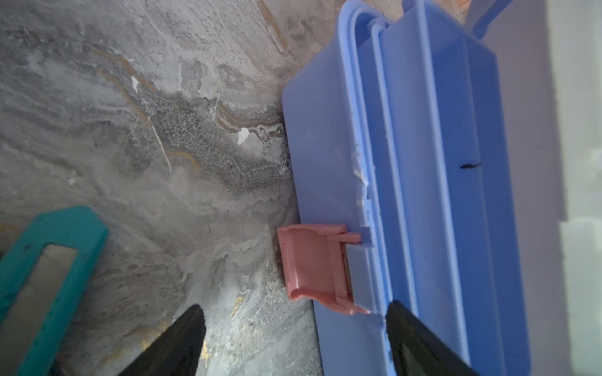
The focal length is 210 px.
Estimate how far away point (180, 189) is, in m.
0.122
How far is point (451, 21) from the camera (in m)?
0.120
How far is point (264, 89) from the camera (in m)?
0.161
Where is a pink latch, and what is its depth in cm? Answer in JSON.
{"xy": [312, 244], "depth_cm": 13.5}
